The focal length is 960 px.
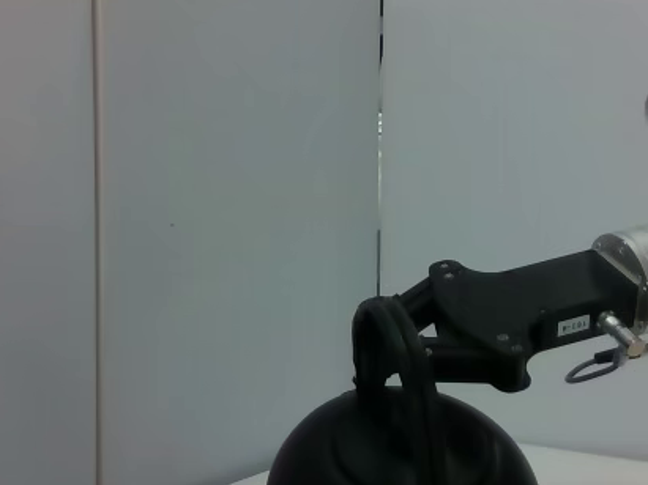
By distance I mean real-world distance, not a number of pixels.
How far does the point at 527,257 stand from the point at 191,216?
13.51 inches

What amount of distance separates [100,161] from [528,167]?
1.405ft

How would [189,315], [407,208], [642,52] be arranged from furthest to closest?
[407,208] > [642,52] > [189,315]

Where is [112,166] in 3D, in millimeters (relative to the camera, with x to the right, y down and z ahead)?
(-144, -52, 648)

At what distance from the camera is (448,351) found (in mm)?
464

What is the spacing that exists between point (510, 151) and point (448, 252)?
0.112 metres

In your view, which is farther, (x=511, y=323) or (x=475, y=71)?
(x=475, y=71)

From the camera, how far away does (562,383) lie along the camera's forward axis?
903mm

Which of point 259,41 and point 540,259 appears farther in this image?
point 540,259

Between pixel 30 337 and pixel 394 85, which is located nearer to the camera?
pixel 30 337

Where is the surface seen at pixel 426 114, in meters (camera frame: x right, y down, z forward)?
(0.099, -0.125, 0.947)

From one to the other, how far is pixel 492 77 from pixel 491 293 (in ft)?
1.541

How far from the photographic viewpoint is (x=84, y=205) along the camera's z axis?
0.626 meters

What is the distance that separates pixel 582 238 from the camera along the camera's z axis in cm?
88.1

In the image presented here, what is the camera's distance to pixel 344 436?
436 millimetres

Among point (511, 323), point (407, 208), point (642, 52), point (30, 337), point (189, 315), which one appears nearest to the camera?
point (511, 323)

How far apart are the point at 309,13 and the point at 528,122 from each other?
0.735ft

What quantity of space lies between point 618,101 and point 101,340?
49.7 centimetres

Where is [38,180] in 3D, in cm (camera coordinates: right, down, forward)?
(-17.9, -3.9, 59.4)

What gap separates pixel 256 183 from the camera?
789 millimetres

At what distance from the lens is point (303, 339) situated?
857 millimetres

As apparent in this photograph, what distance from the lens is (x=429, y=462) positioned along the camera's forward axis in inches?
16.08

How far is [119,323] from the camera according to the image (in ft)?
2.154
